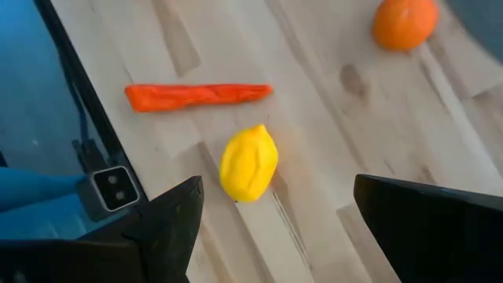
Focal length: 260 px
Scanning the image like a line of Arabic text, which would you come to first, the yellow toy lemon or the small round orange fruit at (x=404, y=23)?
the small round orange fruit

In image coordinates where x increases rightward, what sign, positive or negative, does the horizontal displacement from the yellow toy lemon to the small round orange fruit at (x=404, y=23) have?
positive

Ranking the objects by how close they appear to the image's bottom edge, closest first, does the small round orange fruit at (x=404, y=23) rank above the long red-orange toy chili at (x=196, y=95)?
no

